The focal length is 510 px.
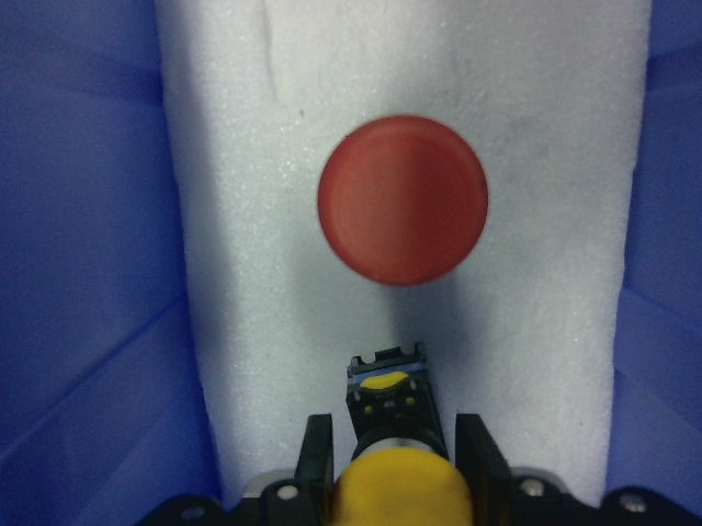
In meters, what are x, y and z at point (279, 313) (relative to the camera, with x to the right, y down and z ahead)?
(-0.029, 0.019, 0.200)

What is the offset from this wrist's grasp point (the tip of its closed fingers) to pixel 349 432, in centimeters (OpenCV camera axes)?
(-1.4, 1.2, 5.0)

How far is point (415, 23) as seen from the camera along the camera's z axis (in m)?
0.177

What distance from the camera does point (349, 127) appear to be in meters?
0.184

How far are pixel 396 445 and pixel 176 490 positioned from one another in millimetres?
97

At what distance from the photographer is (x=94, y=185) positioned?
0.141 metres

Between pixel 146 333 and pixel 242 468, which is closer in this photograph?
pixel 146 333

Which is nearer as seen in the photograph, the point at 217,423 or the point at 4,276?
the point at 4,276

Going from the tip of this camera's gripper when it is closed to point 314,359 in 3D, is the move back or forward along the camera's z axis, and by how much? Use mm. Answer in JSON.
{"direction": "forward", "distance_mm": 44}

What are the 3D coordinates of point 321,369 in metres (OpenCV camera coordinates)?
(-0.013, 0.042, 0.205)

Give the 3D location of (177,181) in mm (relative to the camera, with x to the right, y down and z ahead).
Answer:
(-66, -31, 190)

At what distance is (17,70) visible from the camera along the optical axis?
112 mm

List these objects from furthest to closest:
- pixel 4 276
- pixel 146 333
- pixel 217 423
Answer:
pixel 217 423 → pixel 146 333 → pixel 4 276

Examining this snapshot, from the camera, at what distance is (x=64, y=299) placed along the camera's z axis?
4.98 inches

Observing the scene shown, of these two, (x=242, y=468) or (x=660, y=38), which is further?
(x=242, y=468)

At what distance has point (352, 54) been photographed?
179mm

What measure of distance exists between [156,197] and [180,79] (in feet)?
0.144

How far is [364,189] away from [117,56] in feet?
0.323

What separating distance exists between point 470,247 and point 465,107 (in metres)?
0.087

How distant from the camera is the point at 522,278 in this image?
0.196m

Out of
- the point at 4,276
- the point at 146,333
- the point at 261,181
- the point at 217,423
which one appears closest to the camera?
the point at 4,276

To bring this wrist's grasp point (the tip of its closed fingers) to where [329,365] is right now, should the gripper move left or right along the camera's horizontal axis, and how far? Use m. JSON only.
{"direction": "left", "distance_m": 0.022}

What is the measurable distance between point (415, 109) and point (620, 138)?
0.075 m

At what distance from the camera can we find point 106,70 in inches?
5.84

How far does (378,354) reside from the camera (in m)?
0.198

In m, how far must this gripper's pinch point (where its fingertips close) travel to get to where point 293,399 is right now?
0.060

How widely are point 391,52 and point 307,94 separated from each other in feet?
0.108
